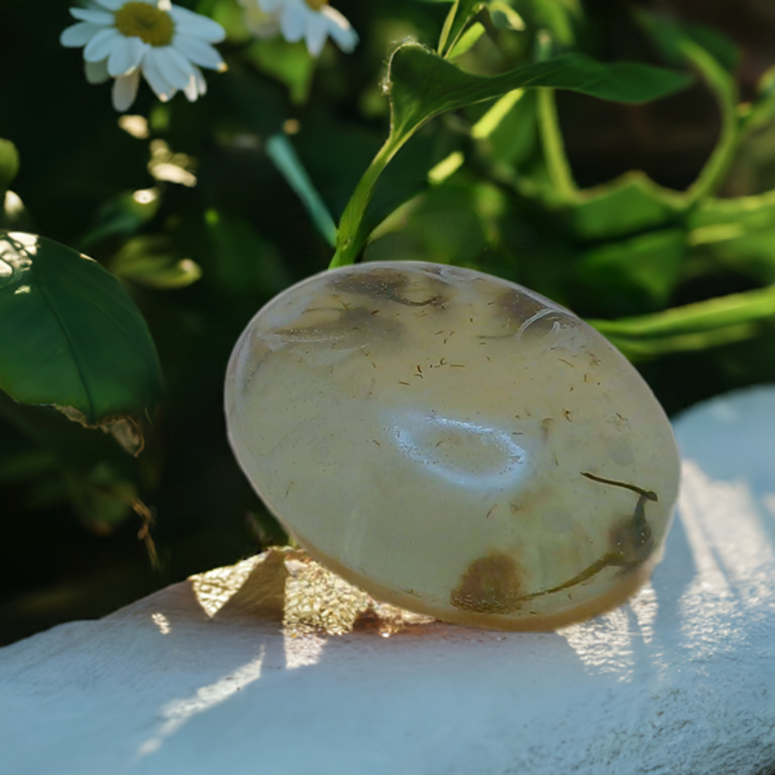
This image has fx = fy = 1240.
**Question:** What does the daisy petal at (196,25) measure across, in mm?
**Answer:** About 4 mm

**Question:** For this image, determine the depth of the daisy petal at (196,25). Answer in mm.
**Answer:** About 229 mm

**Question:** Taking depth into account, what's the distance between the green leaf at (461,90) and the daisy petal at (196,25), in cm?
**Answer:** About 5 cm

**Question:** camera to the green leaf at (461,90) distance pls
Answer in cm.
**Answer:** About 21 cm

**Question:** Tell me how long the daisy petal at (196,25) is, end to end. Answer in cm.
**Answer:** About 1 cm

